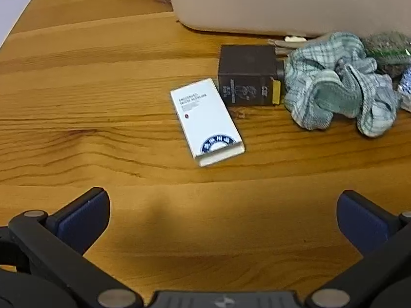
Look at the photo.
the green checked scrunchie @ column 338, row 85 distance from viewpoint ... 21 cm
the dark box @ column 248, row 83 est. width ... 5 cm
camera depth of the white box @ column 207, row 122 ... 24 cm
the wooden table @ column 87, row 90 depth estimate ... 29 cm
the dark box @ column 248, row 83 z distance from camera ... 25 cm
